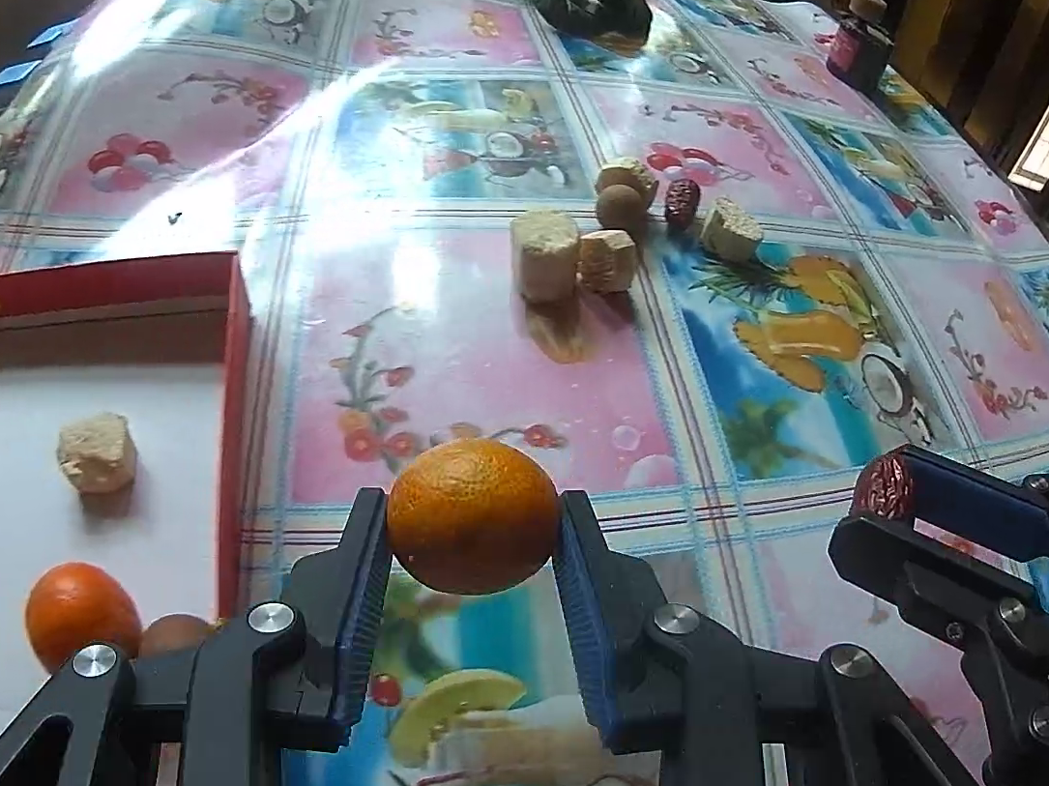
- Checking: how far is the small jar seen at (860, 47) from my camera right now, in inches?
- 15.7in from the camera.
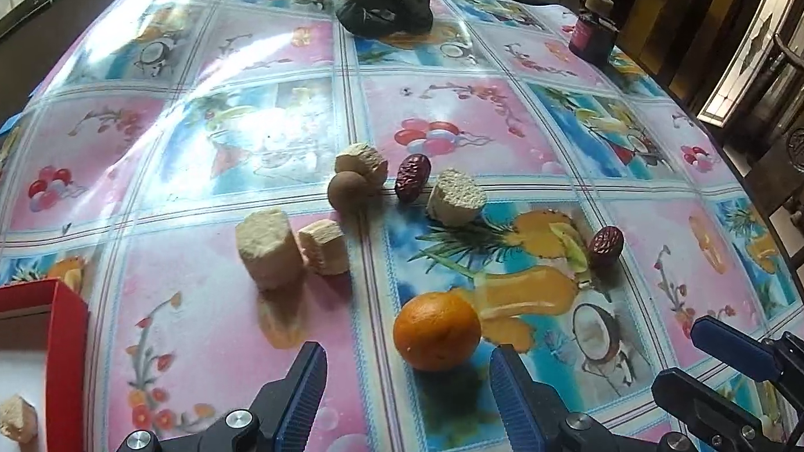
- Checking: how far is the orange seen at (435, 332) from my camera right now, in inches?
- 5.1in from the camera.
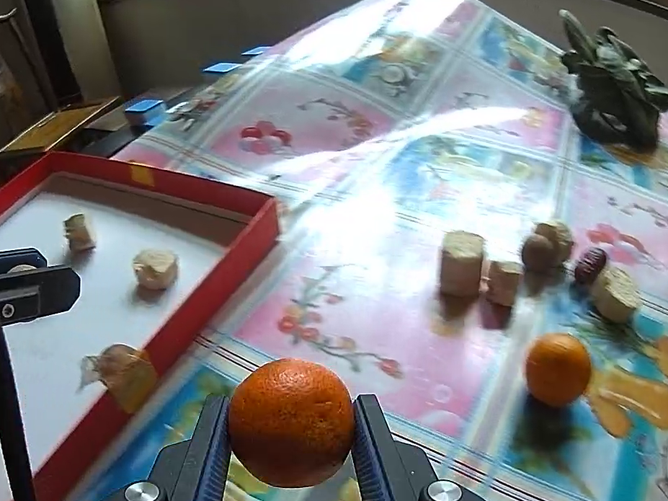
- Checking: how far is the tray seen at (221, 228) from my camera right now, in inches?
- 11.7in from the camera.
